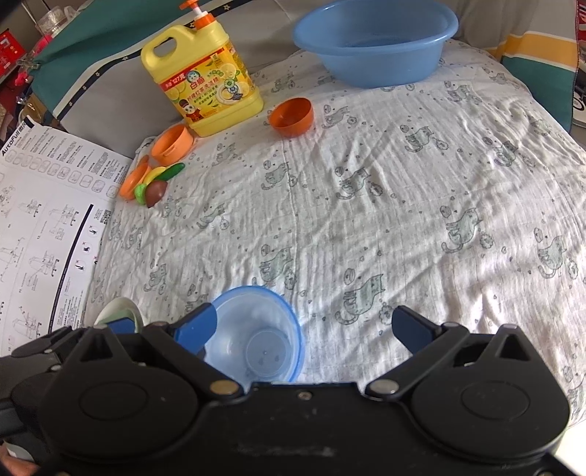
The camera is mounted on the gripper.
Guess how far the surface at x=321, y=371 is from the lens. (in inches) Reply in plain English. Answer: Estimated at 8.3 inches.
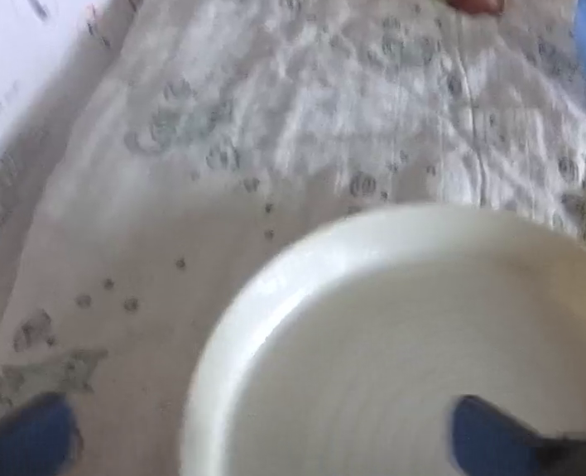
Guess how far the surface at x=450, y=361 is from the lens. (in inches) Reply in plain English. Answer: Estimated at 8.1 inches.
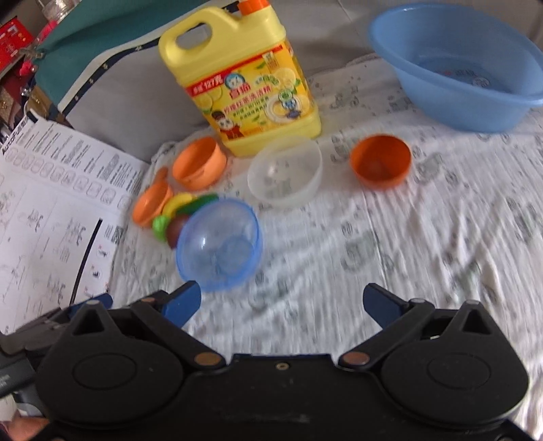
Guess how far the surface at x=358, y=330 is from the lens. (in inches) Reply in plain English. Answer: Estimated at 7.9 inches.
